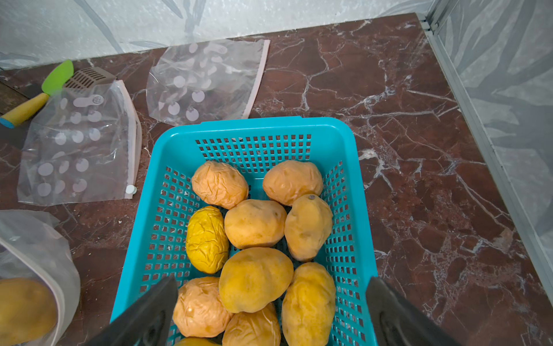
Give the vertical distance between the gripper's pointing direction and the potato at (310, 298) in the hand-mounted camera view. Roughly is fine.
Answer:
5 inches down
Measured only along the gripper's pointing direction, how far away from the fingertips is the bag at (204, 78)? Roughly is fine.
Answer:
16 inches
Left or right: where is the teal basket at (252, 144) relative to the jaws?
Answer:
left
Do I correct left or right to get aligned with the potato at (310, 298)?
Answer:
right
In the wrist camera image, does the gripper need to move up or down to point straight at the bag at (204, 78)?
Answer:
up
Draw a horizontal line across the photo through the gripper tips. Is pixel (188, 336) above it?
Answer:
no
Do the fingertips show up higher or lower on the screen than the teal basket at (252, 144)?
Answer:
lower
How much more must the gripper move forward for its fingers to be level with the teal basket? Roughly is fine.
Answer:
8 inches
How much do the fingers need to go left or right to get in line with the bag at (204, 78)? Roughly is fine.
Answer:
6 inches to the left
